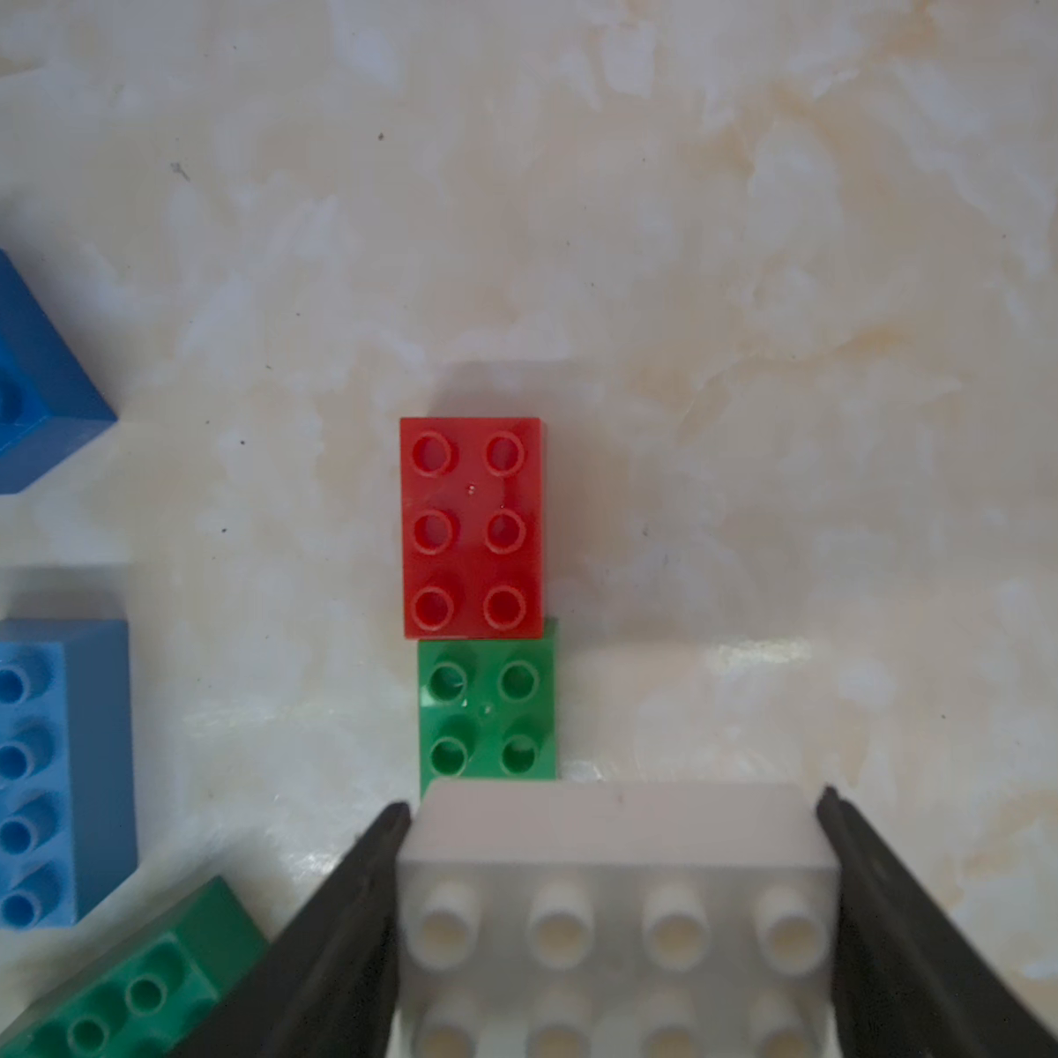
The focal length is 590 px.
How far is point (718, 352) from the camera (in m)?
0.155
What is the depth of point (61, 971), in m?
0.159
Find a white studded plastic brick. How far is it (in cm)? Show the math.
Pixel: (619, 920)
Endpoints: (400, 919), (835, 919)
Size in pixels = 835 - 400 = 435 px
Physical size ≈ 5.6 cm
Depth = focal length × physical size / size in pixels = 590 × 5.6 / 435 = 7.6 cm
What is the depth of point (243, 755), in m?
0.157
